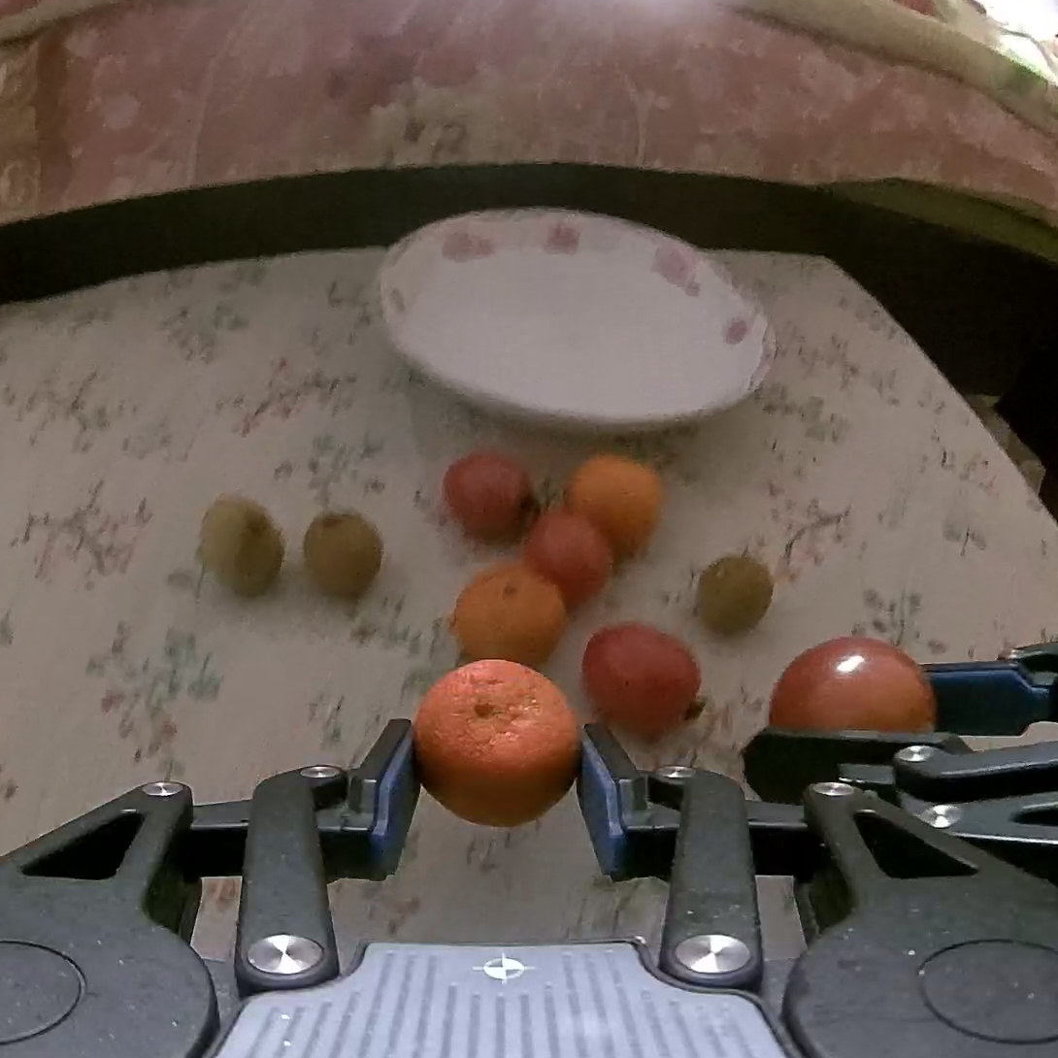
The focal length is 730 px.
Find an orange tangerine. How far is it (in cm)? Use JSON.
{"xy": [496, 742], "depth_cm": 13.6}
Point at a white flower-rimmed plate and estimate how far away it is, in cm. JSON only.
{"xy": [740, 373], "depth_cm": 29.1}
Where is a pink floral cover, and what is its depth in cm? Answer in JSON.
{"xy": [330, 100], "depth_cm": 31.0}
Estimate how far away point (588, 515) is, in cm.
23.8
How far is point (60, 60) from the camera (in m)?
0.26
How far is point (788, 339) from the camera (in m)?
0.36
